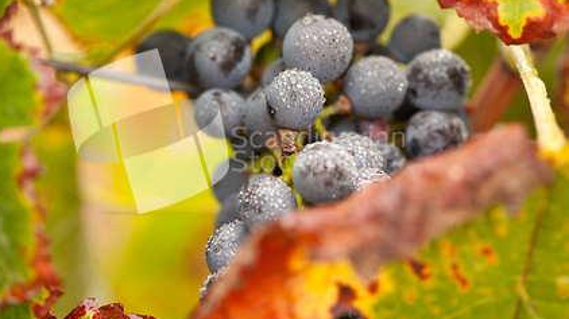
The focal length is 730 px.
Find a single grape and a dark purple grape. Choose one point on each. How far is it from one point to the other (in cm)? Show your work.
Single grape: at (318, 47), depth ~ 14.4 cm
Dark purple grape: at (219, 58), depth ~ 16.0 cm
Gap in the image plane ~ 2.0 cm
Depth gap = 16.0 - 14.4 = 1.6 cm
Straight-line distance = sqrt(gap in the image plane**2 + depth gap**2) = sqrt(2.0**2 + 1.6**2) = 2.6 cm
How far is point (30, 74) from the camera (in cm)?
12.7
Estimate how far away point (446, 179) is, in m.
0.110
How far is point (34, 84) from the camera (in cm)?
12.7
